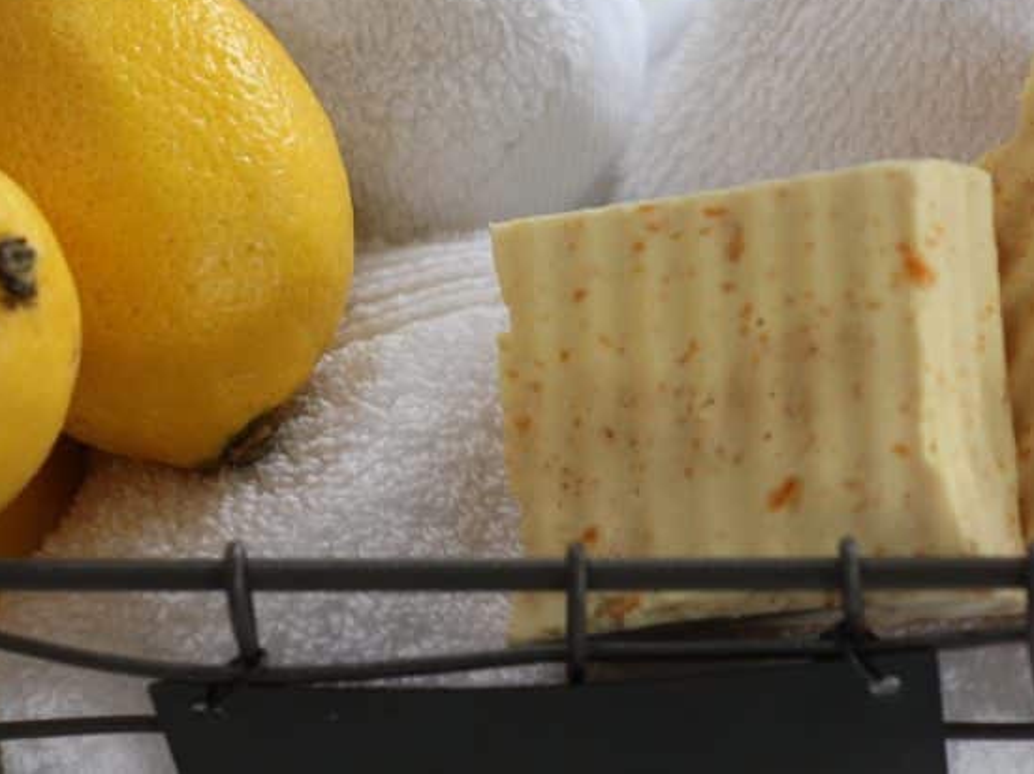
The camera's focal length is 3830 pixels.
Input: the lemon at (156, 185) further than 300 mm from cam
A. Yes
B. No
Output: A. Yes
Input: the cream colored soap at (756, 382) further than 910 mm from cam
A. Yes
B. No
Output: B. No
Input: point (173, 517) further than 900 mm from cam
A. No
B. Yes
Output: A. No
Input: point (59, 42) further than 750 mm from cam
A. Yes
B. No
Output: B. No
